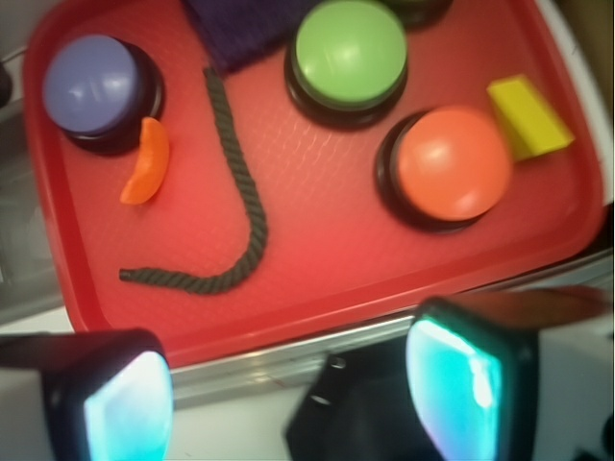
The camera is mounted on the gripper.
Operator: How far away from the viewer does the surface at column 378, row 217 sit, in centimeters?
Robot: 22.4
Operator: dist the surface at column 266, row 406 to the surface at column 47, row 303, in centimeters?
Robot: 18.1
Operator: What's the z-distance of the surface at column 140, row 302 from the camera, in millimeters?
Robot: 225
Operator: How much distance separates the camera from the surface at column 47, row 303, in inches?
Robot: 8.9
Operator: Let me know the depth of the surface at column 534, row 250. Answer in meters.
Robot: 0.211
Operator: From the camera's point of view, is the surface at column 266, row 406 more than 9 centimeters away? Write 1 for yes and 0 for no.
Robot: 1
